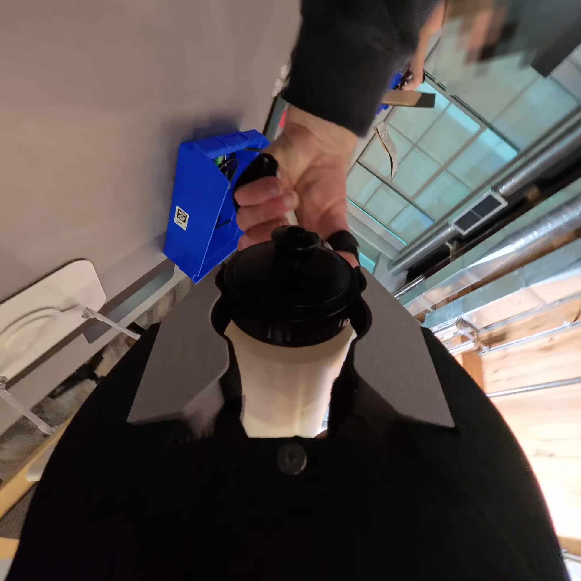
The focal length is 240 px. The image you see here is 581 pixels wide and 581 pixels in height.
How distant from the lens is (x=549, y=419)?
6.751 ft

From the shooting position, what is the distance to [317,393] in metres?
0.121

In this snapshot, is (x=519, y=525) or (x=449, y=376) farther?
(x=449, y=376)

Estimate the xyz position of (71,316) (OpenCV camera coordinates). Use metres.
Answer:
(-0.374, 0.045, 0.417)

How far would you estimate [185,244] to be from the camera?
0.516 m

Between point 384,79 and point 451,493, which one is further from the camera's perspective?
point 384,79

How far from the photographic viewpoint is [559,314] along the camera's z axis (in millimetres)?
2503

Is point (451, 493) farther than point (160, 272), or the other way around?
point (160, 272)

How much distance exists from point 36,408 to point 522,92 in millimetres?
6585

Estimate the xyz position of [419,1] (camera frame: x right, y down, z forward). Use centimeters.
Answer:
(8.4, -18.8, 15.8)

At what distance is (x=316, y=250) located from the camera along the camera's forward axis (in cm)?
12.0

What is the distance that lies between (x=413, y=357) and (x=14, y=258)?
16.08 inches

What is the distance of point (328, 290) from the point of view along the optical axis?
10.4cm

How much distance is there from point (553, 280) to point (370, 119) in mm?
2947

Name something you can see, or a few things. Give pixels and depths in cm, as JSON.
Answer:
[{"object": "blue bin", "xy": [201, 207], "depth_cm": 43.9}, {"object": "dark sleeve", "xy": [339, 63], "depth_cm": 18.4}, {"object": "black cap", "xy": [289, 289], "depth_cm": 10.2}]

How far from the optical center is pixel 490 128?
3.777m

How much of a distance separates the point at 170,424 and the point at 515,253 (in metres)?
3.733

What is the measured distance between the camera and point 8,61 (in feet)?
0.595
